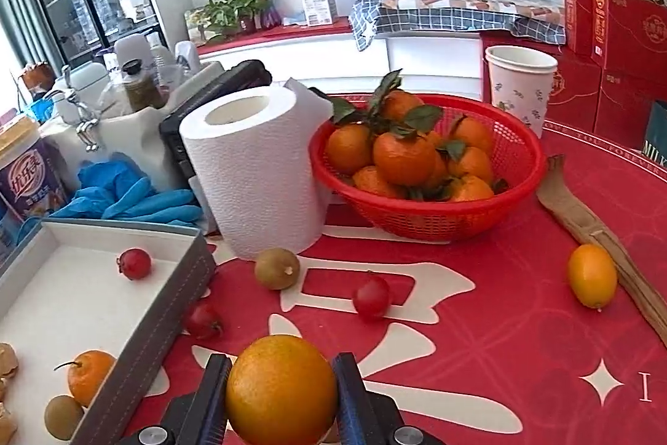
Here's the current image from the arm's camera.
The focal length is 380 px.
> If the wrist camera rolled 180 degrees about its lens axis, on which side of the paper roll would the stemmed little mandarin located at (x=91, y=374) appear, right or left?
(a) left (b) right
(b)
> Reading across the image the way English is read, which one comes later, the paper roll or the paper cup?
(a) the paper cup (b) the paper roll
(a)
> If the smooth yellow-orange fruit located at (x=281, y=406) and the paper cup swapped places, would the smooth yellow-orange fruit located at (x=281, y=406) look smaller to the camera afterward?
(a) yes (b) no
(a)
> If this photo were printed on thin paper, held up to a light and viewed from the back, on which side would the kumquat be: right or left?
(a) right (b) left
(b)
> Which would be the incorrect pick if the instruction was 'take the one on the right in this view', the kumquat or the stemmed little mandarin located at (x=91, y=374)?
(a) the kumquat (b) the stemmed little mandarin
(b)
> If I want a cropped picture showing the smooth yellow-orange fruit located at (x=281, y=406) without the paper cup, should I cut from the left or right side?
(a) right (b) left
(a)
